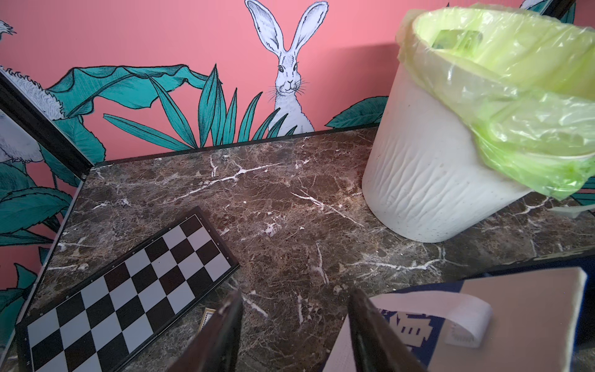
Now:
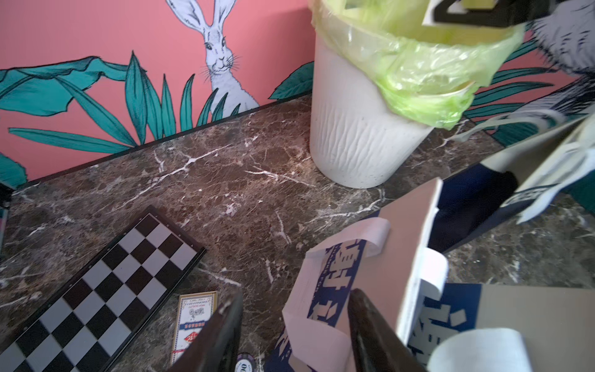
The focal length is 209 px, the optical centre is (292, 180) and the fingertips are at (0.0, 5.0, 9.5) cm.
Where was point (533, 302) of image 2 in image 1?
out of view
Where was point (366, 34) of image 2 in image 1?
[473, 75]
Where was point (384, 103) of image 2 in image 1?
[476, 153]
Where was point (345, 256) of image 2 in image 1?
[407, 326]
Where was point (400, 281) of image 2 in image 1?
out of view
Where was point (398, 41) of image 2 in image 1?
[517, 87]
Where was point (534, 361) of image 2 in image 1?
out of view
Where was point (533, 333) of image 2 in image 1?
out of view
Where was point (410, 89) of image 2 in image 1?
[519, 143]
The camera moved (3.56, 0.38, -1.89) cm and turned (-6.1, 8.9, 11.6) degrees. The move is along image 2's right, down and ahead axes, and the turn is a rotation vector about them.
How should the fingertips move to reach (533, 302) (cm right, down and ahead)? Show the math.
Match in image 1: out of view, so can't triangulate
Depth by eye ≈ 14.6 cm
Right of the camera ≈ 16.9 cm
Down from the camera ≈ 8.0 cm
Offset = (right, down, depth) - fingertips = (16.9, 8.0, 14.6) - (0.0, 5.0, 9.5) = (16.9, 3.0, 5.1) cm
If I closed now, would that point be between the fingertips? no
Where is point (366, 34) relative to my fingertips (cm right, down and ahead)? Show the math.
Match in image 1: (473, 75)
Lens distortion: small
With the camera's turn undone = (473, 75) rotated by (6.1, -8.9, -11.6) degrees = (407, 28)
Disparity in x = 407 - 366 = 41 px
Pixels from centre = 407 - 292 = 115 px
Depth = (focal length * move right - pixels from centre * move ahead) / disparity = (209 * 3.56 - 115 * (-1.89)) / 41 = (744.04 - (-217.35)) / 41 = 961.39 / 41 = 23.4 cm
Right of the camera ≈ 8.4 cm
Down from the camera ≈ -15.3 cm
Offset = (right, down, depth) - fingertips = (8.4, -15.3, 23.4) - (0.0, 5.0, 9.5) = (8.4, -20.3, 13.9) cm
If I closed now, would that point be between the fingertips? no
